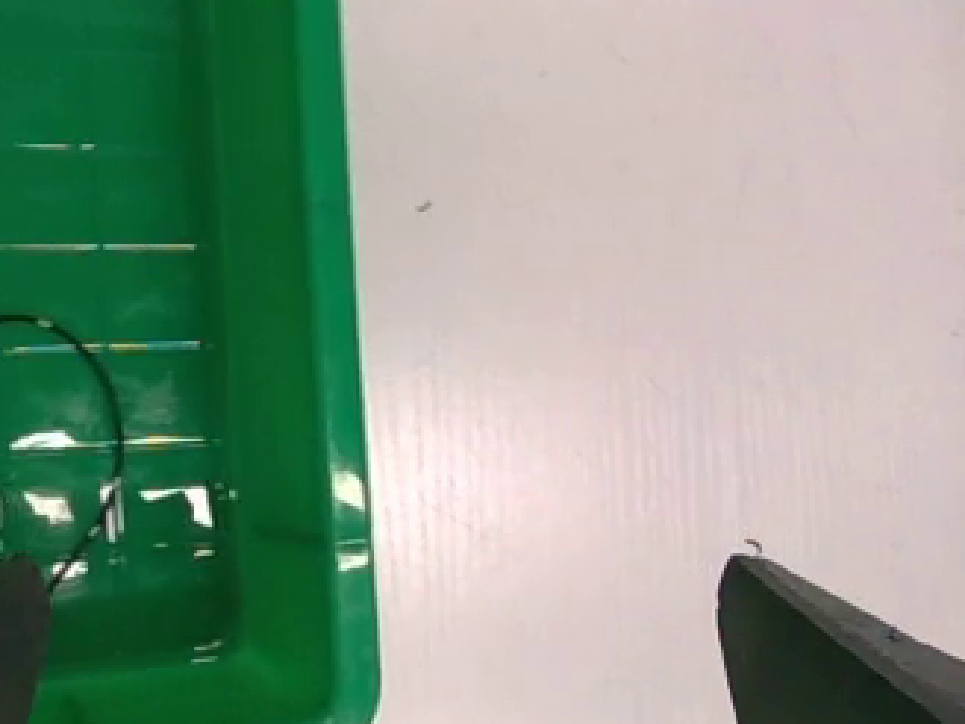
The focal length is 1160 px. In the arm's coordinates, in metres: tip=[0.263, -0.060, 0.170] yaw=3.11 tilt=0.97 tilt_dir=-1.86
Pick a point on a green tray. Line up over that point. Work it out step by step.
Green tray: at (66, 101)
Going straight down, the gripper lands at: (173, 542)
Gap right in the picture ≈ -0.029 m
Gap up in the picture ≈ 0.111 m
Picture right, in the arm's axes = (cos(yaw), sin(yaw)) = (cos(3.11), sin(3.11)) = (-1.000, 0.032)
Picture up, in the arm's axes = (-sin(yaw), cos(yaw)) = (-0.032, -1.000)
Move = gap right × picture right + gap up × picture up = -0.029 × (-1.000, 0.032) + 0.111 × (-0.032, -1.000) = (0.025, -0.112) m
New position = tip + move = (0.263, -0.060) + (0.025, -0.112) = (0.288, -0.172) m
Length of the move = √(0.025² + (-0.112)²) = 0.115 m
Lined up before moving (within 0.02 m)? 0.115 ≥ 0.02, so no
